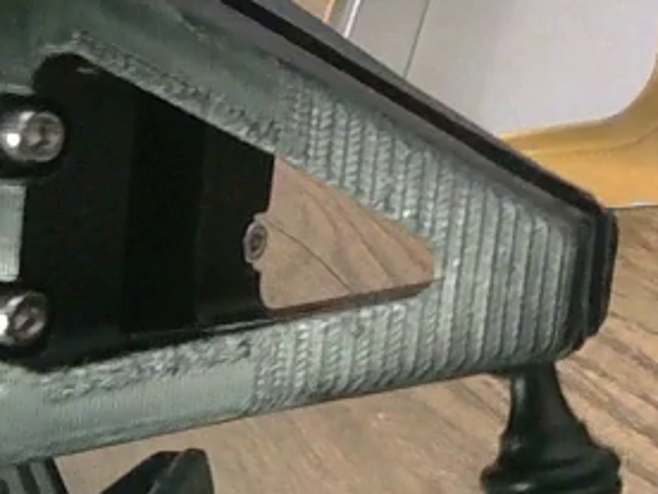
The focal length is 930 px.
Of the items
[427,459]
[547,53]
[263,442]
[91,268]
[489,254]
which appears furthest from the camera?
[263,442]

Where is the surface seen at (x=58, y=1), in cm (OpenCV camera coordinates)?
(-2.9, -2.7, 10.2)

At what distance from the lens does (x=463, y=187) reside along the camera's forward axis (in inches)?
3.74

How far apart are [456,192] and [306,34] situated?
0.130ft

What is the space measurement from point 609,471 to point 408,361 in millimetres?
25

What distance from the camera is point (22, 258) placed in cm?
11.0

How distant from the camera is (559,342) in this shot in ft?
0.311

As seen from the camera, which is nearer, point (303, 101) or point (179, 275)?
point (303, 101)

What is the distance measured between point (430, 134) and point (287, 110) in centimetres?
1.5

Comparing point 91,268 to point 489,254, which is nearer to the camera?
point 489,254

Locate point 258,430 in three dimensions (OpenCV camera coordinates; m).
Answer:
(-0.030, 0.081, 0.428)

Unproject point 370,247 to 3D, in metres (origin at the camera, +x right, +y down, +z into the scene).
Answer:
(0.019, 0.000, 0.417)

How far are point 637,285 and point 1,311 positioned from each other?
23.8cm

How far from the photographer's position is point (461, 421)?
34.0cm

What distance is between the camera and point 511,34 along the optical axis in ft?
1.302

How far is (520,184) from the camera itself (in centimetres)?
9.7

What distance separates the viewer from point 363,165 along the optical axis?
9.8 cm

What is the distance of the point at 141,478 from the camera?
8.7 centimetres

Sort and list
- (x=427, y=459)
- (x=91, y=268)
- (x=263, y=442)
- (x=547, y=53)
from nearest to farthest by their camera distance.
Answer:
1. (x=91, y=268)
2. (x=427, y=459)
3. (x=547, y=53)
4. (x=263, y=442)

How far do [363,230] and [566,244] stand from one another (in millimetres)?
333

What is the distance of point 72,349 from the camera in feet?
0.385

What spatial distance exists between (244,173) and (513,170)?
0.046 m
